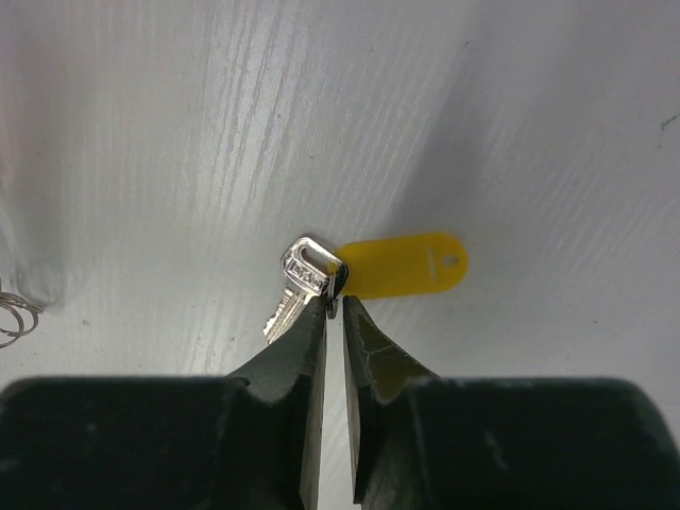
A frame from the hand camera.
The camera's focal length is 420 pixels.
To slide the yellow tag at (x=426, y=262) until it touches the silver key at (x=308, y=282), which way, right or left, must the yellow tag at (x=426, y=262) be pushed as seen in the image?
left

To set a cup at the far right of the pair in the image, next to which object should it go, the silver key at (x=308, y=282) or the yellow tag at (x=426, y=262)?
the yellow tag

